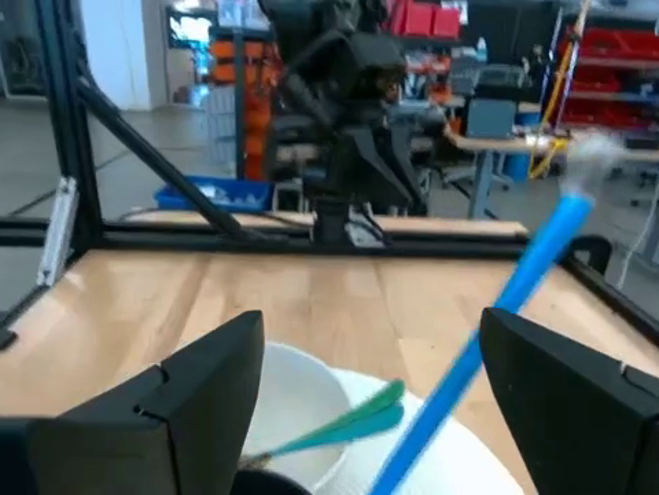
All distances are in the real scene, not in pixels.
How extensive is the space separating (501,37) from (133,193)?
3343 mm

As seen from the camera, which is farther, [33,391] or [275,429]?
[33,391]

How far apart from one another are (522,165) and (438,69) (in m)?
2.17

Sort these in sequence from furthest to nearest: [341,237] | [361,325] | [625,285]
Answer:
[625,285] > [341,237] > [361,325]

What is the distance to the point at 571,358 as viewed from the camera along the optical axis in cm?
7.6

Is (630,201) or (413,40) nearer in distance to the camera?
(413,40)

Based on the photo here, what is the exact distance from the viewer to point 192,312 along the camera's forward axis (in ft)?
1.65

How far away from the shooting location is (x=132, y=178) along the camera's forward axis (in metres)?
3.41

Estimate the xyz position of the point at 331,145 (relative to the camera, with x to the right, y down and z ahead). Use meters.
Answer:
(0.002, -0.085, 0.368)

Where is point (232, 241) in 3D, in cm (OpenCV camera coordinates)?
(-14.3, -0.9, 65.4)

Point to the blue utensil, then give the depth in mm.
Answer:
(532, 281), 108 mm

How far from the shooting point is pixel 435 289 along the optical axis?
58.9cm

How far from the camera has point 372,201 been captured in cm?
36.8

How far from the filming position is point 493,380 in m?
0.10

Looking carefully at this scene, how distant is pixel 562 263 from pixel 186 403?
72.6 centimetres

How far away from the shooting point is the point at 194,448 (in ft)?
0.22

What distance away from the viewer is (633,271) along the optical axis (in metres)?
2.60

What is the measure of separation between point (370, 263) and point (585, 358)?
1.896ft
